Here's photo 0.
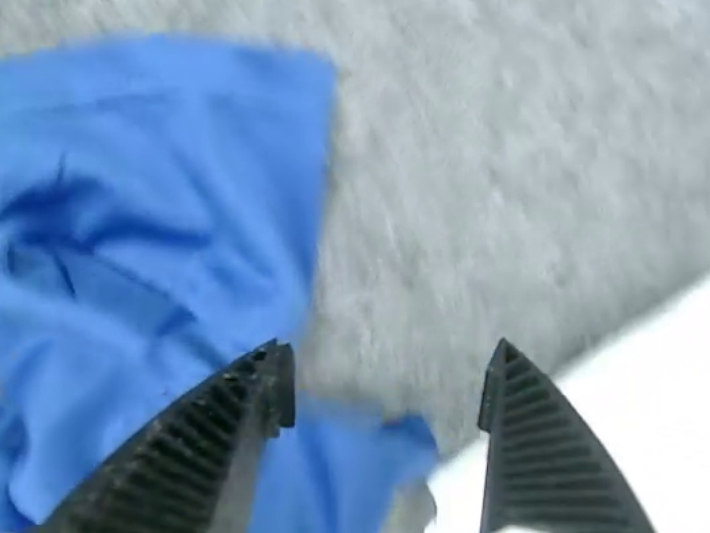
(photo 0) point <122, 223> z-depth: 198 mm
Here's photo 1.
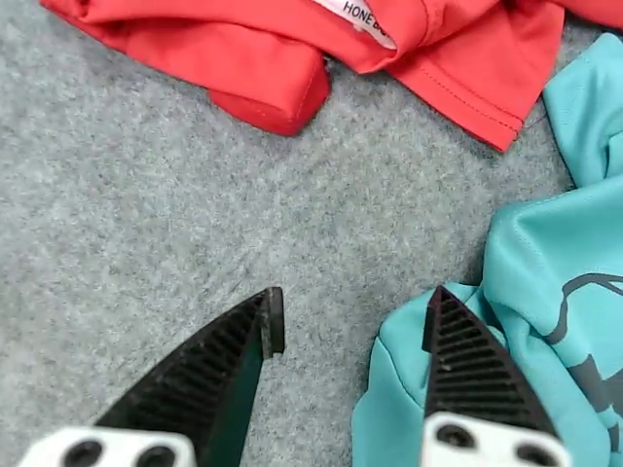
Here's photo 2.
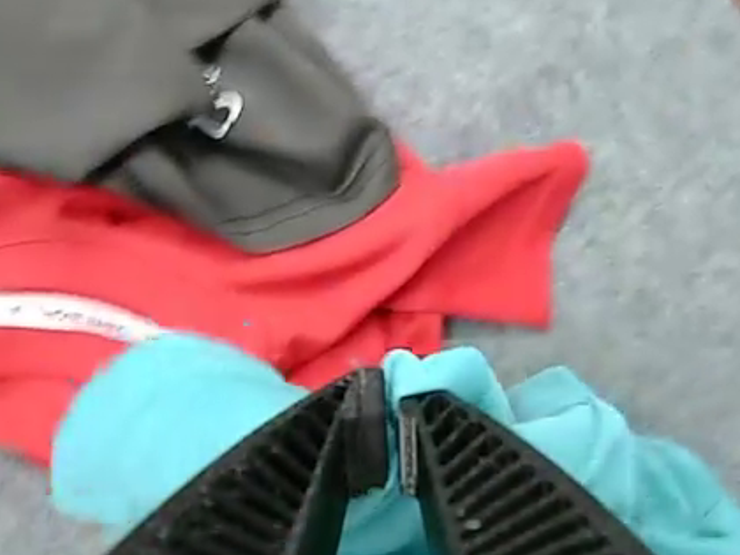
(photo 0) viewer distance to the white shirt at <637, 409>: 246 mm
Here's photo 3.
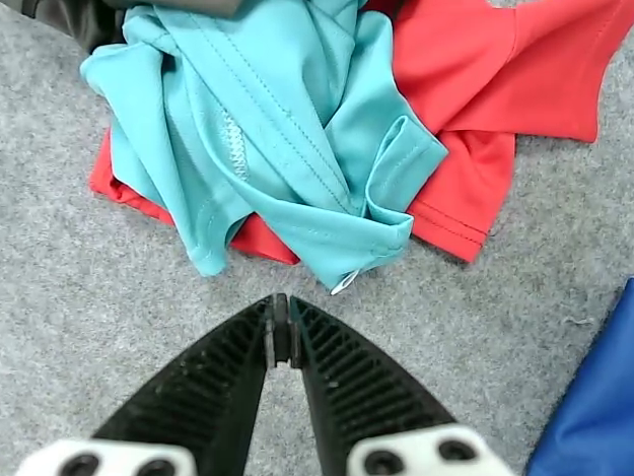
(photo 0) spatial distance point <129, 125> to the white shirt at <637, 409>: 215 mm
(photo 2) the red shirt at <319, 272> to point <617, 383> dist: 141 mm
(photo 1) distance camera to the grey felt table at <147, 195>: 189 mm
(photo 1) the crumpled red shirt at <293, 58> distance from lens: 174 mm
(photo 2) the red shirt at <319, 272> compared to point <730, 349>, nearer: The red shirt at <319, 272>
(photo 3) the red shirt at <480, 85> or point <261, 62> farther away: The red shirt at <480, 85>
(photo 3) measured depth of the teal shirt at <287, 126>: 183 mm
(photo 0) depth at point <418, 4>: 196 mm
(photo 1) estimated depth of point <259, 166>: 193 mm
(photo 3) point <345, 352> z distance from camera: 107 mm
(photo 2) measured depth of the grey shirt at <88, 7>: 290 mm
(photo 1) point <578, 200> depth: 180 mm
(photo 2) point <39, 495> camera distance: 300 mm
